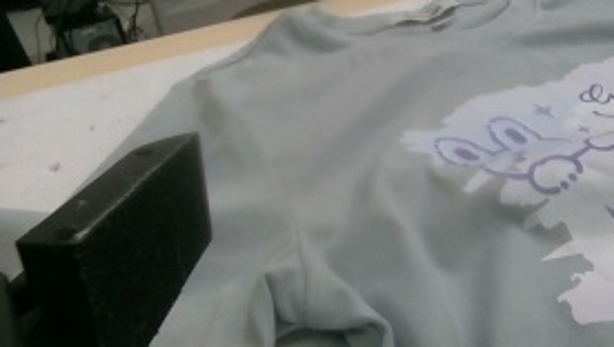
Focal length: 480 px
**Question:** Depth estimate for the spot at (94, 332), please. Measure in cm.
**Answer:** I'd estimate 7 centimetres.

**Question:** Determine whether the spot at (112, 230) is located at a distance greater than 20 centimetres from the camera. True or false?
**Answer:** False.

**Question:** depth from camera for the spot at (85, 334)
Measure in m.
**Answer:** Around 0.07 metres.

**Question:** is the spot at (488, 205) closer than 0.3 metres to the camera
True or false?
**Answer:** True.

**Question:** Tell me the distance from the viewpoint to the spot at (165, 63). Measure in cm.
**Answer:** I'd say 33 centimetres.

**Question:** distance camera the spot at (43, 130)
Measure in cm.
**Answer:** Close to 28 centimetres.

